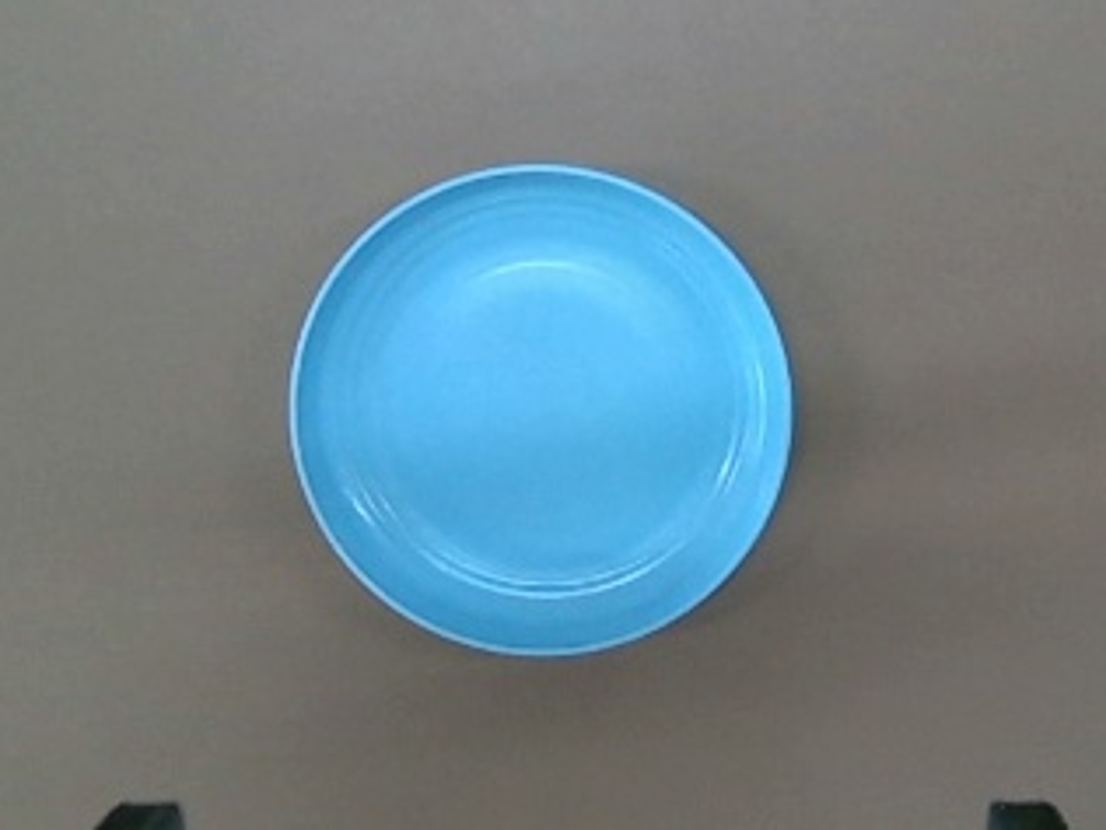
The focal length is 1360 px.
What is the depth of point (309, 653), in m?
0.571
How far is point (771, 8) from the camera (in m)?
0.541
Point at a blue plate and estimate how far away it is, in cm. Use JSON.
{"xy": [544, 365], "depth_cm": 55.2}
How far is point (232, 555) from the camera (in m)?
0.564
